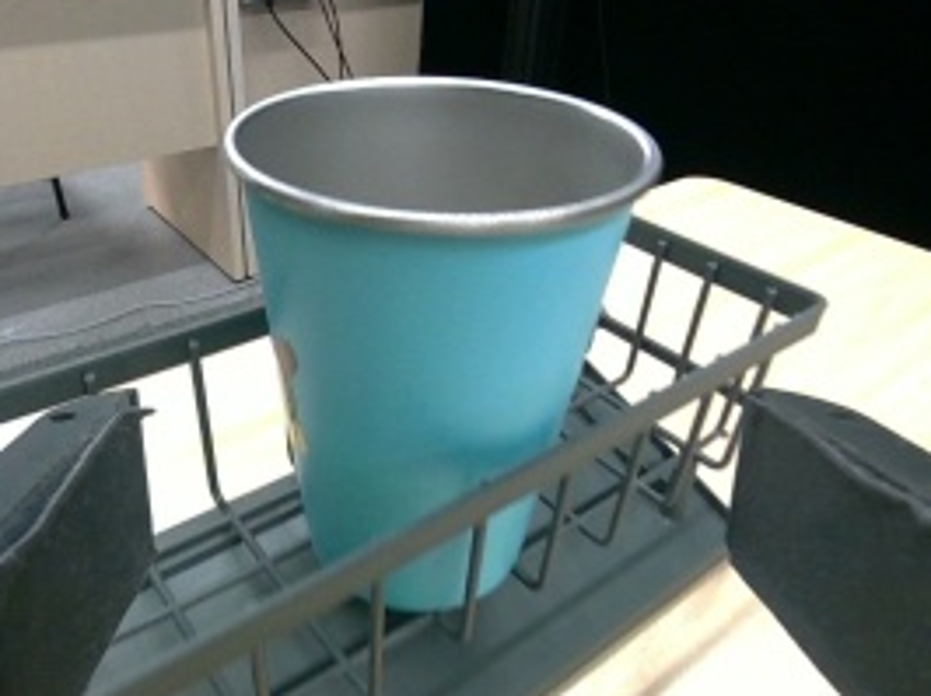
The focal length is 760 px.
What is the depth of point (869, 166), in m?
0.958
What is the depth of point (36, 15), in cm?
127.9
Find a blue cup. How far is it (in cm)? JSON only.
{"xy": [439, 194], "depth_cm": 20.5}
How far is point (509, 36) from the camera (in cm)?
134.0
